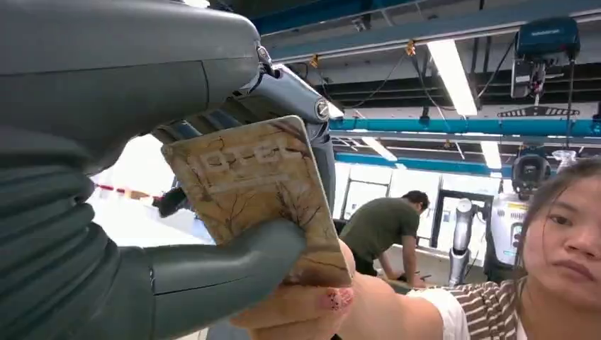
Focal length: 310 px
Please report the distance between the lens and pixel 477,212.
[1] 99 centimeters
[2] 60 centimeters
[3] 275 centimeters
[4] 165 centimeters
-> [4]
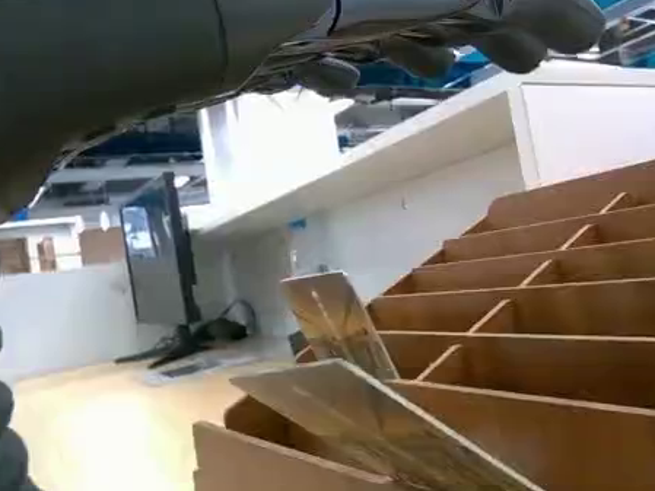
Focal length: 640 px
Please report the distance between the lens and pixel 487,359.
[1] 18 centimeters
[2] 9 centimeters
-> [1]
